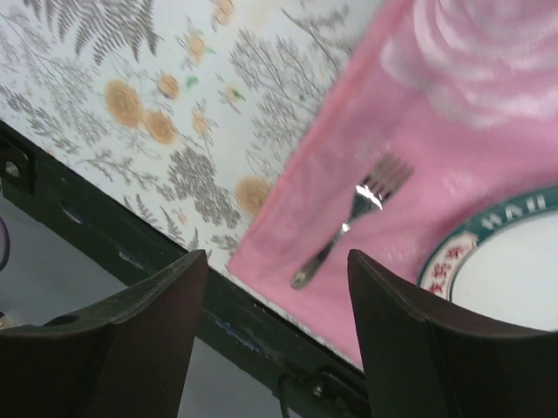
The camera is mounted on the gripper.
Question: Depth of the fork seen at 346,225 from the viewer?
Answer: 0.265 meters.

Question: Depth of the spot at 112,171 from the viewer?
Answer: 0.351 meters.

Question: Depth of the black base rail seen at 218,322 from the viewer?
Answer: 0.406 meters.

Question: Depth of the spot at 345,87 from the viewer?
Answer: 0.211 meters.

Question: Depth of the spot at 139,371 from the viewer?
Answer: 0.080 meters.

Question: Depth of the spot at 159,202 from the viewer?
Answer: 0.345 meters.

